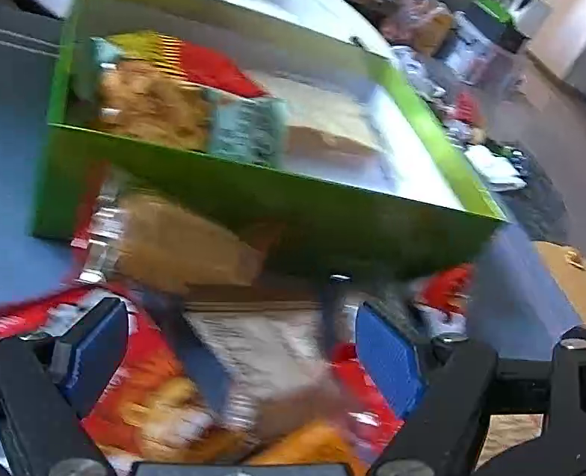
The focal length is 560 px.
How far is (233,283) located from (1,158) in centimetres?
14.0

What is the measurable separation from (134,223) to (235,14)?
236 mm

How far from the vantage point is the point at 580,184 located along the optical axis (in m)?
2.562

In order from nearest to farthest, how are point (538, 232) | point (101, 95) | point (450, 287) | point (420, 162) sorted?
point (101, 95) < point (450, 287) < point (420, 162) < point (538, 232)

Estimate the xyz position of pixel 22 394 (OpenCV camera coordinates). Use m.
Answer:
(-0.041, 0.025, 0.077)

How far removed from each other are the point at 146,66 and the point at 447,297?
0.704ft

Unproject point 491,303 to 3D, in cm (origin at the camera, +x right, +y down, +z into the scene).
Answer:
(14.2, 4.8, 38.5)

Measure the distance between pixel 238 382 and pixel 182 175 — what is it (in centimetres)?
9.2

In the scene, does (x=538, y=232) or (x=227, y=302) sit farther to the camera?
(x=538, y=232)

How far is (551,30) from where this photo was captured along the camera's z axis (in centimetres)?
374.8

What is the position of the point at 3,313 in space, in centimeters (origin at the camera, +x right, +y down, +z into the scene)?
(-10.8, 3.1, 19.1)

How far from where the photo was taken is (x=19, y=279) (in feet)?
0.732

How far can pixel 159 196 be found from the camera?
233 millimetres

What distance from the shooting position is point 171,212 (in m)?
0.230

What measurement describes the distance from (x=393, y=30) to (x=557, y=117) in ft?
4.706

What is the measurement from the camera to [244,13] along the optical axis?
1.293 ft

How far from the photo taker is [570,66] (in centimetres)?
369.8

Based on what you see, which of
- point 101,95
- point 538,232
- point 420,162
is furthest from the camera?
point 538,232

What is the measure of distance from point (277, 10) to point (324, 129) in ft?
1.922

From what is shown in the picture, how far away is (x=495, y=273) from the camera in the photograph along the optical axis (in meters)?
0.418

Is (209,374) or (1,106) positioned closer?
(209,374)

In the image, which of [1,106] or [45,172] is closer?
[45,172]

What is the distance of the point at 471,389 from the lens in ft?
0.283
